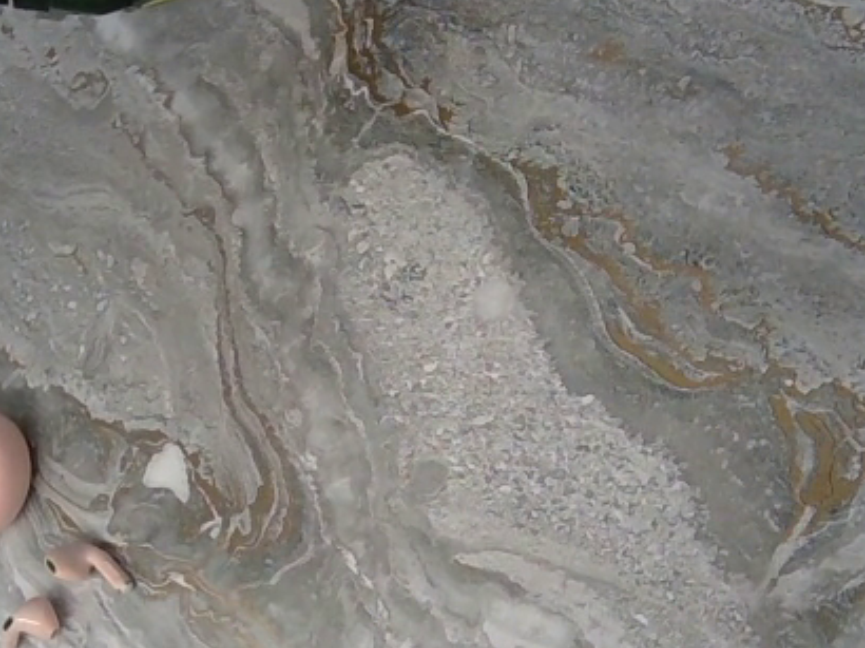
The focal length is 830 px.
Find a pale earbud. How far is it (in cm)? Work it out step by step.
Location: (74, 562)
Edge pixels: (47, 556), (122, 568)
Span in pixels = sqrt((122 - 47)**2 + (568 - 556)**2) = 76 px
Physical span ~ 2.6 cm
Distance = focal length * physical span / span in pixels = 830 * 2.6 / 76 = 28.4 cm
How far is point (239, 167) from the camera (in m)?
0.28
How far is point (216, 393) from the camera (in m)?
0.28
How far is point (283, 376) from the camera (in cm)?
26.8
